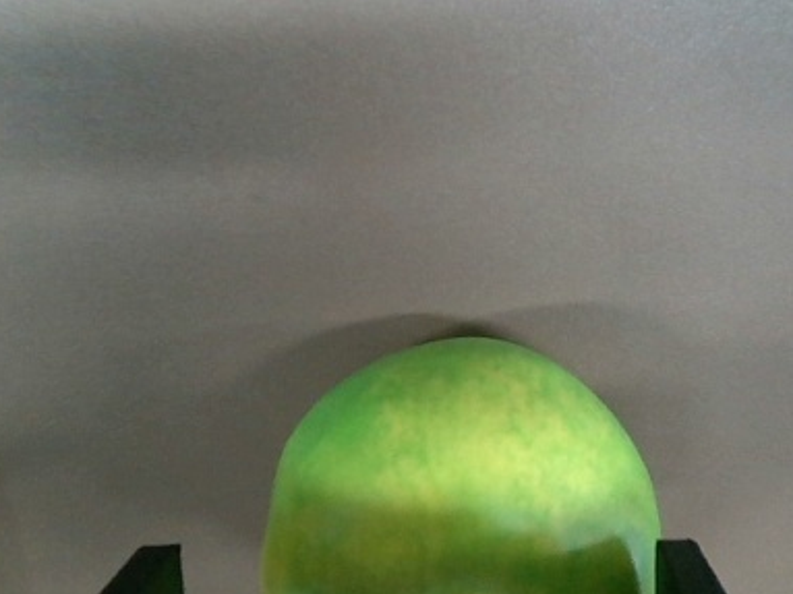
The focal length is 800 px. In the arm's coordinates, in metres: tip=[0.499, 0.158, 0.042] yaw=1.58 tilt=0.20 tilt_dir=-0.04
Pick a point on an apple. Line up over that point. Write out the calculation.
Apple: at (458, 543)
Going straight down, the gripper lands at: (420, 557)
Error right in the picture ≈ 0.008 m
Error up in the picture ≈ 0.022 m
Picture right, in the arm's axes = (cos(yaw), sin(yaw)) = (cos(1.58), sin(1.58)) = (-0.009, 1.000)
Picture up, in the arm's axes = (-sin(yaw), cos(yaw)) = (-1.000, -0.009)
Move = error right * picture right + error up * picture up = 0.008 * (-0.009, 1.000) + 0.022 * (-1.000, -0.009) = (-0.022, 0.008) m
Goal = tip + move = (0.499, 0.158) + (-0.022, 0.008) = (0.477, 0.166) m
Distance to move = sqrt((-0.022)^2 + 0.008^2) = 0.023 m
Lined up to begin with (within 0.02 m)? 0.023 >= 0.02, so no
